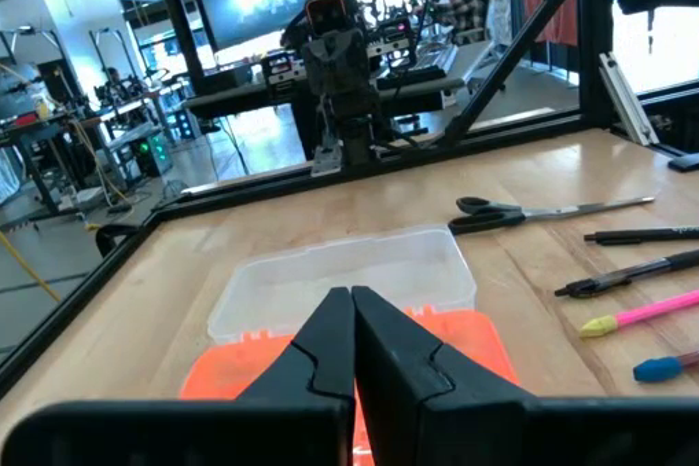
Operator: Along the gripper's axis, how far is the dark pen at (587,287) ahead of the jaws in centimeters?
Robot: 21.7
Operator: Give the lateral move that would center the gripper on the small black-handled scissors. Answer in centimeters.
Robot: 19.5 right
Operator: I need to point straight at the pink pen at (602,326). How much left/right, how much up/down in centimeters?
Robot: 19.9 right / 12.0 down
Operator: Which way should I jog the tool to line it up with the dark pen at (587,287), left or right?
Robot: right
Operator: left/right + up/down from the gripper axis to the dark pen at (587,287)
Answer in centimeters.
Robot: 21.3 right / 11.2 down
